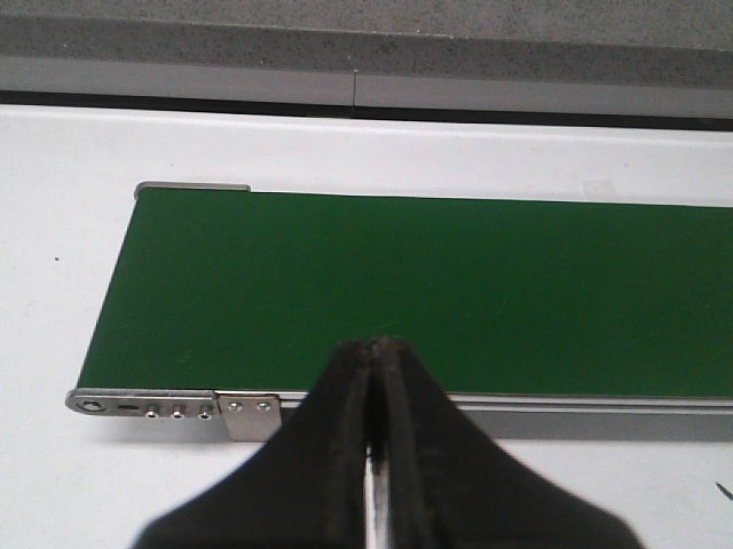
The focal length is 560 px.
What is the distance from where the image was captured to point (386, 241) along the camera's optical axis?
0.379m

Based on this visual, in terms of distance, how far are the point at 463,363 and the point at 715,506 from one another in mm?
189

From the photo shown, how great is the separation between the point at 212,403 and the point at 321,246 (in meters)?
0.121

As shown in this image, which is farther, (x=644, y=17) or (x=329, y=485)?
(x=644, y=17)

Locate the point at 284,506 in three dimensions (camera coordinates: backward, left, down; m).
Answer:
(-0.061, 0.009, 0.028)

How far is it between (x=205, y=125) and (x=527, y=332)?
359mm

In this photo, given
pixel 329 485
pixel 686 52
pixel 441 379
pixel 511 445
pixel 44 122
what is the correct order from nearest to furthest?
pixel 329 485 < pixel 441 379 < pixel 511 445 < pixel 686 52 < pixel 44 122

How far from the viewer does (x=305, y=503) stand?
61 millimetres

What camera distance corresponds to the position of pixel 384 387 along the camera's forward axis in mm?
97

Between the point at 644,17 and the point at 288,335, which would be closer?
the point at 288,335

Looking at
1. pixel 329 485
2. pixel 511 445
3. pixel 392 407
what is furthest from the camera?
pixel 511 445

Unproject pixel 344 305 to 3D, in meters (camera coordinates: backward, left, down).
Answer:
(-0.347, 0.015, 0.035)

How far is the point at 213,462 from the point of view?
351 mm

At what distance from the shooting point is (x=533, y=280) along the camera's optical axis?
14.39 inches

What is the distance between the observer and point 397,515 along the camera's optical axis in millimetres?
70

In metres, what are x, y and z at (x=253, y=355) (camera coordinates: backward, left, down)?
(-0.323, 0.065, 0.061)

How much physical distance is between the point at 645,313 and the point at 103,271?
38.4 cm

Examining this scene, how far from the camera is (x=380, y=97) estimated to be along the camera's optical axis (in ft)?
1.777

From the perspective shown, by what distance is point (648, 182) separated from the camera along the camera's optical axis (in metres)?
0.523

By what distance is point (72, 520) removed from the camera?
0.327 m

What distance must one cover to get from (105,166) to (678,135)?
54.5 cm

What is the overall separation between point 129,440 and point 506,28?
43.6cm
